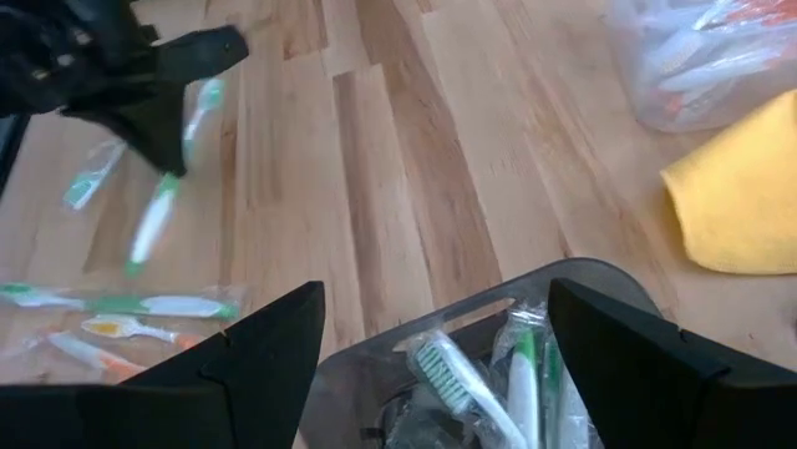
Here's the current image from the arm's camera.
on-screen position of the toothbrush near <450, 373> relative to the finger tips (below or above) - Below.
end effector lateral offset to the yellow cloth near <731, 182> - Right 6.3 inches.
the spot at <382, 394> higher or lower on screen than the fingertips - Lower.
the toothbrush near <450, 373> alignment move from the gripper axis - Right 0.3 inches, down 2.2 inches.
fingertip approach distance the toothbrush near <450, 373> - 1.3 inches.
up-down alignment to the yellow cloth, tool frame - Up 0.1 inches.
